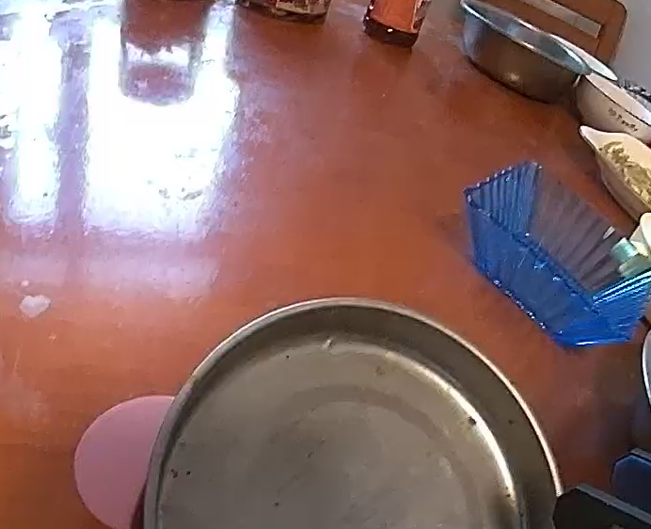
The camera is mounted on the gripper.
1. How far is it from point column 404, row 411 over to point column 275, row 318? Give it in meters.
0.054 meters.
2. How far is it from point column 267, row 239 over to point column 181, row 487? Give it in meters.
0.165 meters.
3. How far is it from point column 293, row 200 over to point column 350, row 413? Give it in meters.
0.165 meters.
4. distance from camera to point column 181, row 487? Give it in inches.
5.6 inches.
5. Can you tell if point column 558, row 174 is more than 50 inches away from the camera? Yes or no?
No.
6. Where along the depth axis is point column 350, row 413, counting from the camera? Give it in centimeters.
18.1 centimeters.
